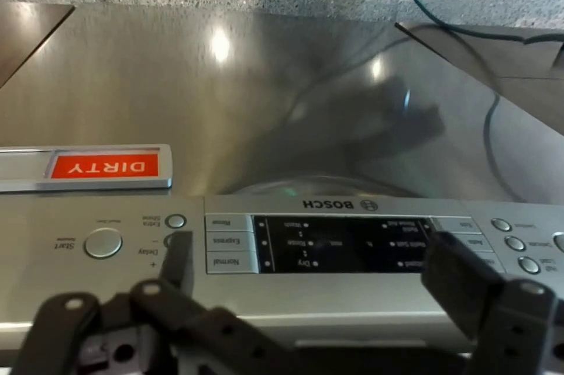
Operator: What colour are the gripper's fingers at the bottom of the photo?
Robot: The gripper's fingers are black.
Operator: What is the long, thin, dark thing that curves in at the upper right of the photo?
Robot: It is a cable.
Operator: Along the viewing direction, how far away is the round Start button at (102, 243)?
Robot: roughly 0.243 meters
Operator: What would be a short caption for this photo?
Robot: Robot gripper facing an appliance control panel
